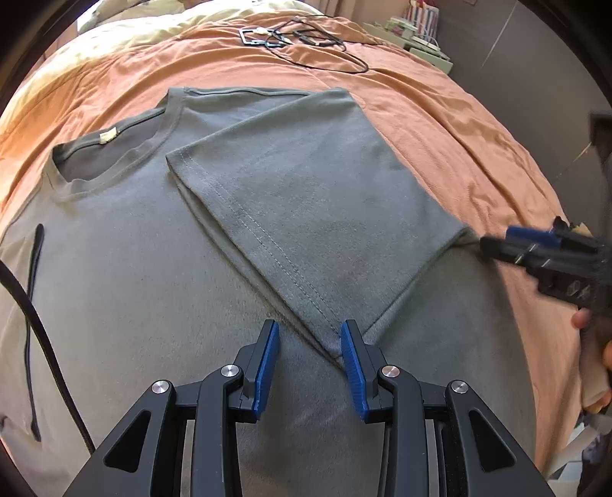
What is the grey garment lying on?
The grey garment is lying on an orange sheet.
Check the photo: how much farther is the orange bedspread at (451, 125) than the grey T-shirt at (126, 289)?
The offset in depth of the orange bedspread at (451, 125) relative to the grey T-shirt at (126, 289) is 127 mm.
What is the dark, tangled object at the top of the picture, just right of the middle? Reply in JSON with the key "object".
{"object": "black cable"}
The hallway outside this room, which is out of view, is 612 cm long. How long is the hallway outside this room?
The hallway outside this room is 612 cm long.
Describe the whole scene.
A grey shirt is spread out on a bed with orange bedding, and part of it is folded over. Black gripper jaws with blue tips reach in from the bottom, and another black and blue device is at the right edge. A tangle of black cable lies farther back on the bed.
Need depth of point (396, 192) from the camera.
From the viewpoint of this photo, point (396, 192) is 160 mm away.
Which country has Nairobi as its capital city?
Kenya
